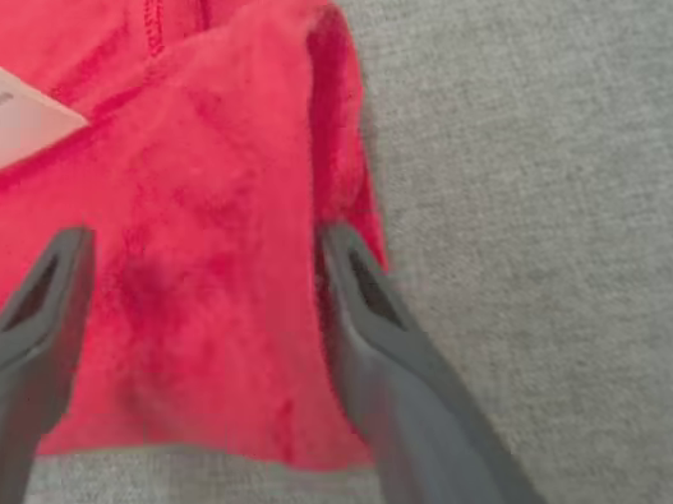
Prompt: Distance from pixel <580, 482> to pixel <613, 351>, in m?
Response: My estimate is 0.021 m.

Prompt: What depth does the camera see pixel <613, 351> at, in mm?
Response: Looks like 108 mm.

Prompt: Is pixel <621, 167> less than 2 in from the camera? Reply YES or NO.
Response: NO.

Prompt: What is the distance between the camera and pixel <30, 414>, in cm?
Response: It's 7.8 cm away.

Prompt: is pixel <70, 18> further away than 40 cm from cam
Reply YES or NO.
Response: NO.

